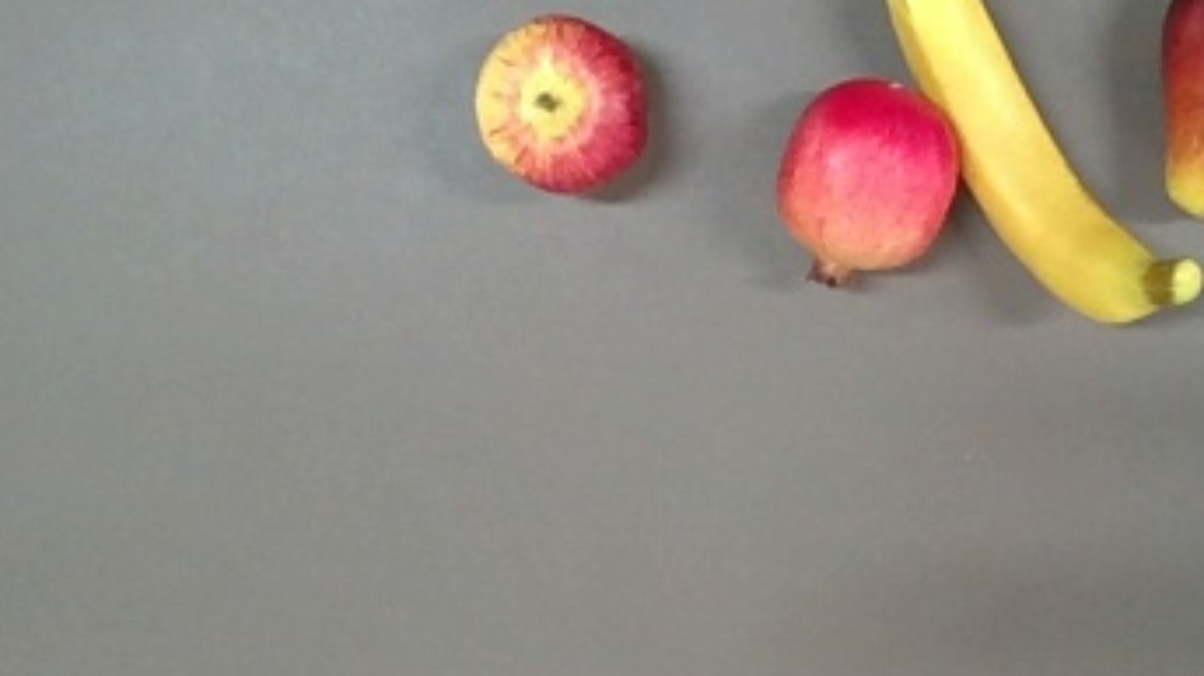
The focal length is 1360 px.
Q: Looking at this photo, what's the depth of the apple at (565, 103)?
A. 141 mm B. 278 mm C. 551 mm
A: C
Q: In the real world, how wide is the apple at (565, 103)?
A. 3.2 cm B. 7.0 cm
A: B
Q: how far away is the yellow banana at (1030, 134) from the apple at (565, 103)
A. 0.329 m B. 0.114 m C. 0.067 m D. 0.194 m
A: D
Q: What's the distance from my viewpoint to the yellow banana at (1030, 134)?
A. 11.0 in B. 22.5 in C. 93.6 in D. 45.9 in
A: B
